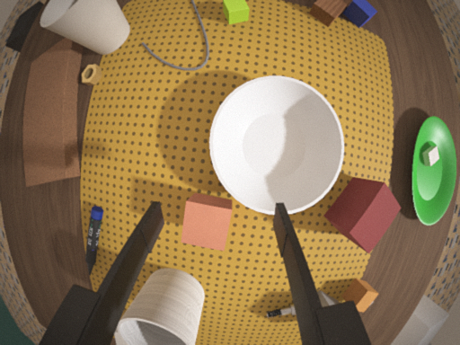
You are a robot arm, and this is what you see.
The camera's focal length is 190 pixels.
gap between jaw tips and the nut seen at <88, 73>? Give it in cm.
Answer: 25.4 cm
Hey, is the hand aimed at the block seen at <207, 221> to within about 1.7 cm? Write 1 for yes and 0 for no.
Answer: 0
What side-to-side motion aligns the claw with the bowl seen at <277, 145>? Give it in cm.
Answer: Right by 5.4 cm
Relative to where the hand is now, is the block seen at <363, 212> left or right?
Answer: Right
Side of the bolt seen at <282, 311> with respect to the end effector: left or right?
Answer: Right
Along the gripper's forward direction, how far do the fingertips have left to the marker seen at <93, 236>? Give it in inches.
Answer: 2.1 in
